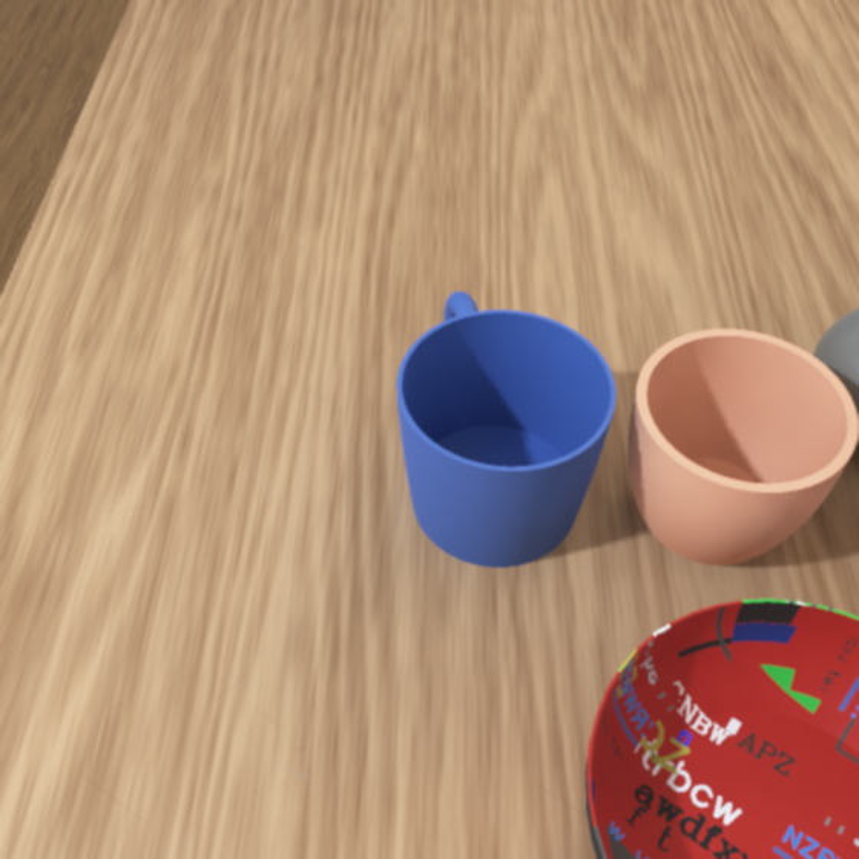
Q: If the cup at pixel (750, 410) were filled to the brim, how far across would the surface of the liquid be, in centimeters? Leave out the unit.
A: 8
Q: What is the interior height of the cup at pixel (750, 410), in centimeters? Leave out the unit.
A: 6
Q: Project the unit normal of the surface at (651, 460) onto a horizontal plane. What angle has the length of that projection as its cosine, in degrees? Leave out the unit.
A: 2
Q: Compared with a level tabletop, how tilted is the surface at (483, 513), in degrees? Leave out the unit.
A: 86
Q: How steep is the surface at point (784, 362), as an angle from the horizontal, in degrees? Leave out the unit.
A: 89
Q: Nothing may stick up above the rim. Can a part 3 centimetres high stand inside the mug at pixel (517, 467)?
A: yep
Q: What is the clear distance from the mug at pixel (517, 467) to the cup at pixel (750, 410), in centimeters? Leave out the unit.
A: 1
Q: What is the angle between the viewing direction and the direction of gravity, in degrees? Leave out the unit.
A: 40
